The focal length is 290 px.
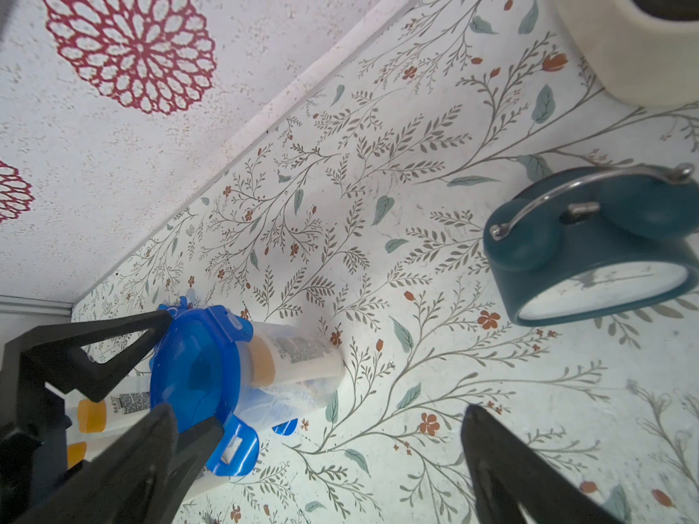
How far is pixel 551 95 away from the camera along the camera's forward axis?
0.252m

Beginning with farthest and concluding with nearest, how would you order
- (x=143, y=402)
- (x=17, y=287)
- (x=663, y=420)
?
(x=17, y=287), (x=143, y=402), (x=663, y=420)

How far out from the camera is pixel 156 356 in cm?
19.1

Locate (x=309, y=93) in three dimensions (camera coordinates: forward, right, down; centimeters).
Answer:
(41.1, -6.0, -22.5)

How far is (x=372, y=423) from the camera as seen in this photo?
0.270 m

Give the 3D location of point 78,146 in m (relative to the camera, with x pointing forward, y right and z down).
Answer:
(0.395, -0.407, -0.162)

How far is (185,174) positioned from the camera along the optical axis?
49.9 centimetres

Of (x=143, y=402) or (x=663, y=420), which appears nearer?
(x=663, y=420)

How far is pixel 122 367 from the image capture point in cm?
19.5

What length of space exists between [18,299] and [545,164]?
1068 mm

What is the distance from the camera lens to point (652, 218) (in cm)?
13.7

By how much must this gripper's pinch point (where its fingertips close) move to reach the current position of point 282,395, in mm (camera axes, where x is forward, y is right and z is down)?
(112, -39, 40)

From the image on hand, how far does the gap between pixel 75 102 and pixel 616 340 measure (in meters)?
0.601

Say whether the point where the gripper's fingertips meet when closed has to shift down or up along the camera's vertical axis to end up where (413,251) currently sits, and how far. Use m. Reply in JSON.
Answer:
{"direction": "up", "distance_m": 0.059}

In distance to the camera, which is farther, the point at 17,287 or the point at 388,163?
the point at 17,287

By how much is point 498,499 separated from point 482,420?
0.018 meters

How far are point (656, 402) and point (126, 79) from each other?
57.6cm

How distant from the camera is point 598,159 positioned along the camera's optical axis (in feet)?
0.750

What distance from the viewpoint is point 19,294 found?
637 mm

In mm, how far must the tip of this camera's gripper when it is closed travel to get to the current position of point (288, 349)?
137

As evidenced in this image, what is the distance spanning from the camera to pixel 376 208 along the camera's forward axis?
0.311m

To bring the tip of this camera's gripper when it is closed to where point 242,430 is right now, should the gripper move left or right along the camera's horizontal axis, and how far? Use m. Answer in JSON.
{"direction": "left", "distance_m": 0.053}

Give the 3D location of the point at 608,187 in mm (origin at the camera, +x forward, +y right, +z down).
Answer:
(144, 115, -31)

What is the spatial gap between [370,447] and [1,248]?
2.506 feet

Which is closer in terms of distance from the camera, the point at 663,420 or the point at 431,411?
the point at 663,420

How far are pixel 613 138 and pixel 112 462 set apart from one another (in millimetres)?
317

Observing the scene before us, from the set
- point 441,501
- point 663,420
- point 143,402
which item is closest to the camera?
point 663,420
